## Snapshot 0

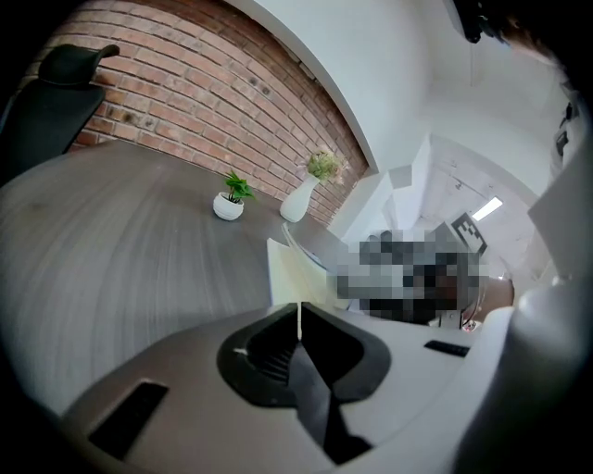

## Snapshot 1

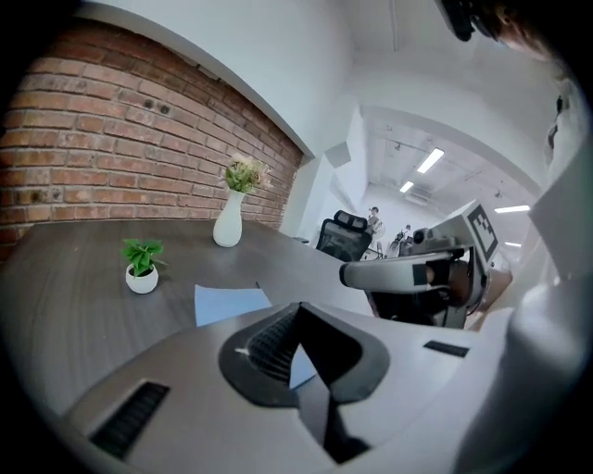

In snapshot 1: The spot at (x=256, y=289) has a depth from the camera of 307 mm.
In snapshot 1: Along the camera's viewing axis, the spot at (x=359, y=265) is 107 mm out.
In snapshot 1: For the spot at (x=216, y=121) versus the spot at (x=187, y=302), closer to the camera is the spot at (x=187, y=302).
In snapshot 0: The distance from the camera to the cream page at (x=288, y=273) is 232 mm.
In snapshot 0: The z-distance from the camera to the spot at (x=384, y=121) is 734 mm.
